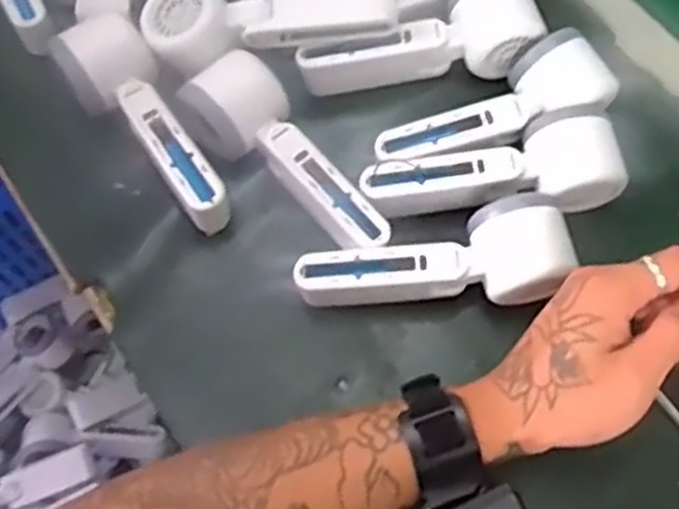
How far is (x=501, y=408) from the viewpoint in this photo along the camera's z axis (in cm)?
42.7

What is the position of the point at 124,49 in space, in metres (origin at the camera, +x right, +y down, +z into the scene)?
(-0.139, -0.135, 0.533)

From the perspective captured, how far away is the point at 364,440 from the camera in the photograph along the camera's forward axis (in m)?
0.428

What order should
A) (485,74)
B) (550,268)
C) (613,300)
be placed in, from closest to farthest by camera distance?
1. (613,300)
2. (550,268)
3. (485,74)

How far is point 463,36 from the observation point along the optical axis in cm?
53.1

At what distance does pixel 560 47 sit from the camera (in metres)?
0.506

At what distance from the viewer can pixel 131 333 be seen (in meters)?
0.518

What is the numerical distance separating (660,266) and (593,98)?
14.6 centimetres

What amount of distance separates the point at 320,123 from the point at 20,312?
656mm

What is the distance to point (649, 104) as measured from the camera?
0.543 metres

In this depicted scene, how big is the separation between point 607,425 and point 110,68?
37.2 centimetres

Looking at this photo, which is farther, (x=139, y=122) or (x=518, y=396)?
(x=139, y=122)

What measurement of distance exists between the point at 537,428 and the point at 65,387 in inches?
30.00

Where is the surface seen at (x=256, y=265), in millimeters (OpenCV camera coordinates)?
(-53, 6, 553)

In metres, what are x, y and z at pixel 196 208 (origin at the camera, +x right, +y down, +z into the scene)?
(-0.084, -0.029, 0.493)

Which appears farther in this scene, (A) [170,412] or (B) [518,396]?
(A) [170,412]

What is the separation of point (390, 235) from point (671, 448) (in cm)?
20.6

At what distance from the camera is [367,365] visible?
50.6 cm

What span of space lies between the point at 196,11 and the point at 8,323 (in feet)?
2.200

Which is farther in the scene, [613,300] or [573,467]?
[573,467]

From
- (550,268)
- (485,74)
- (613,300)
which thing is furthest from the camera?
(485,74)

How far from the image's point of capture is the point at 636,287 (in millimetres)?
410

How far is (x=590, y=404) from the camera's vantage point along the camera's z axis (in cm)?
41.0
